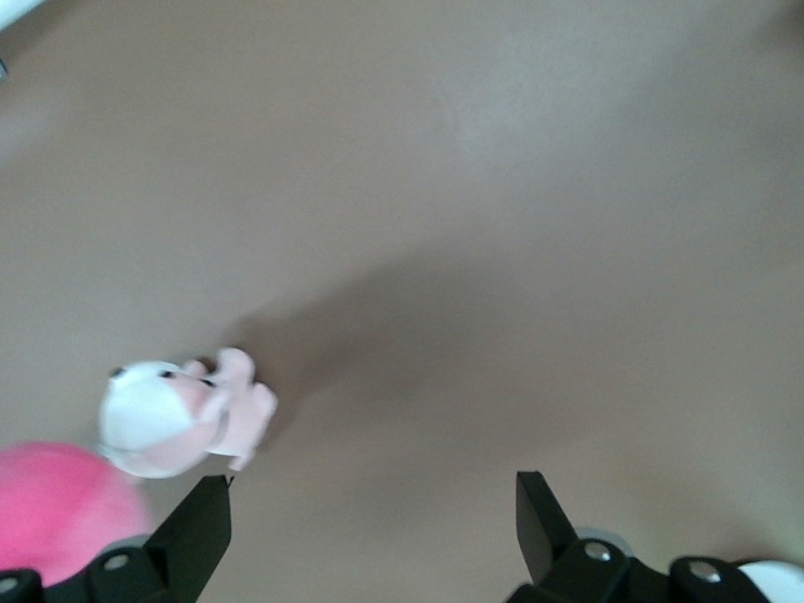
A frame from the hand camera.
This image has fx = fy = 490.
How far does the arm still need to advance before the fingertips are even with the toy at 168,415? 27.4 centimeters
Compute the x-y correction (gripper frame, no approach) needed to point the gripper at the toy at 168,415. left 20.3 centimeters, down 7.4 centimeters
